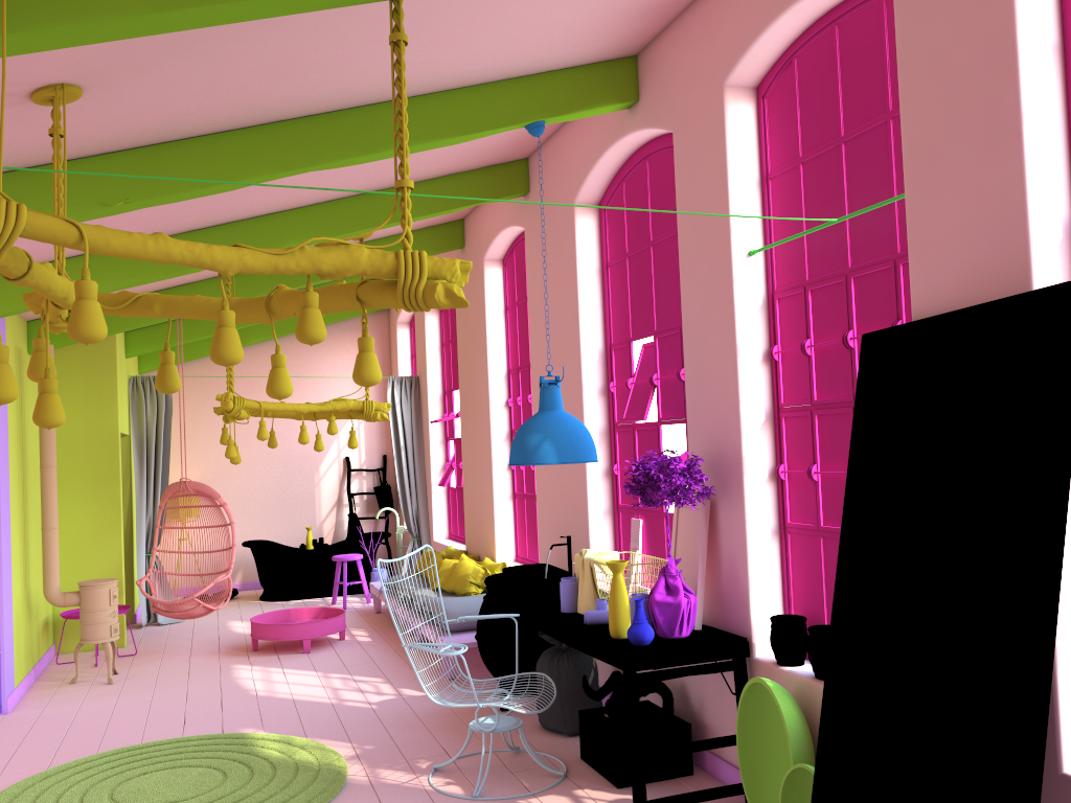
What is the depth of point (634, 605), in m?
4.758
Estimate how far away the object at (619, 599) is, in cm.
470.0
